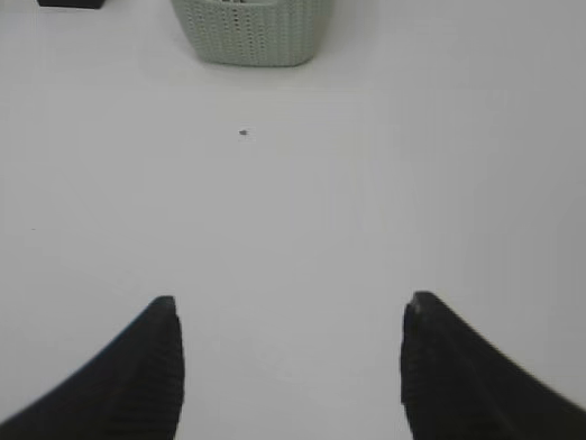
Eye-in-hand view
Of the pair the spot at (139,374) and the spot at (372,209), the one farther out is the spot at (372,209).
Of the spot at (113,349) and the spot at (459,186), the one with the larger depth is the spot at (459,186).
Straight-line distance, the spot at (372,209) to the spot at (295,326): 110 millimeters.
